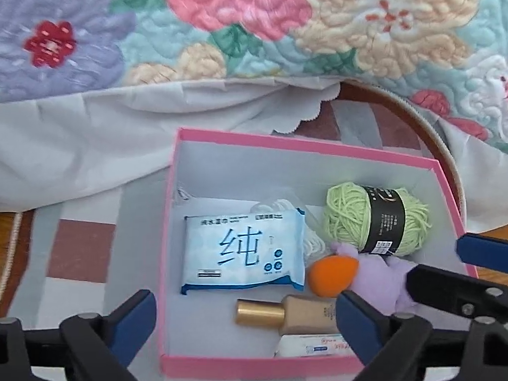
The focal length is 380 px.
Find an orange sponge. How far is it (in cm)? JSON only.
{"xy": [332, 274], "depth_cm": 34.4}
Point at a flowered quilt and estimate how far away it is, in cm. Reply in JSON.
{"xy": [498, 14], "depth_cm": 22.9}
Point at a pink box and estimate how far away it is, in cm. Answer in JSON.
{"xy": [220, 172], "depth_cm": 38.4}
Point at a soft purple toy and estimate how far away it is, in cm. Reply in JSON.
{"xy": [379, 281], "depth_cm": 36.0}
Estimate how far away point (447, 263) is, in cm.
34.8
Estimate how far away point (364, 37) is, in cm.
30.2
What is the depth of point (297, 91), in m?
0.417
